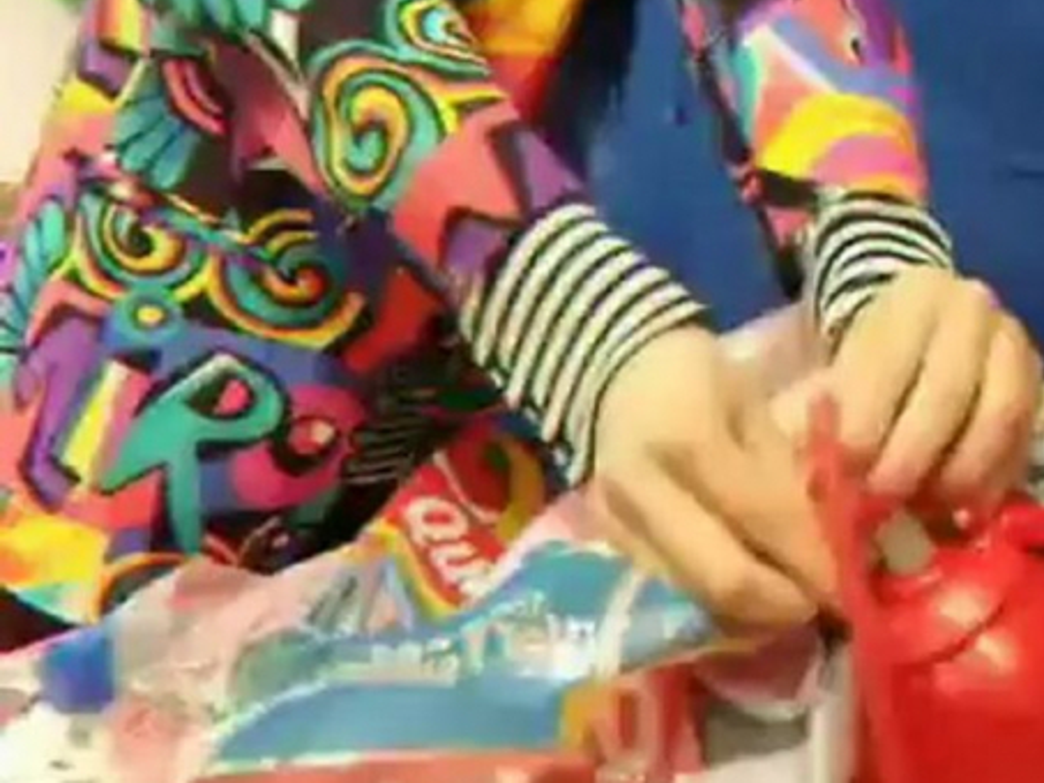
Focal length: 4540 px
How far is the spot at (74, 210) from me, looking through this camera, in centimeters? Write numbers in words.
two hundred five centimetres
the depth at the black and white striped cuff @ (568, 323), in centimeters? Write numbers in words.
one hundred seventy-two centimetres
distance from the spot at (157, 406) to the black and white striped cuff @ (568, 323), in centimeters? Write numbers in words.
thirty-five centimetres
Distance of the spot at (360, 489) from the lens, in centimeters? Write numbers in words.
two hundred nine centimetres
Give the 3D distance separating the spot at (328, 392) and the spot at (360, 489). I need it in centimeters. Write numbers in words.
nine centimetres
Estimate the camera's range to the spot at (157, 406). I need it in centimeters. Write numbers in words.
two hundred one centimetres
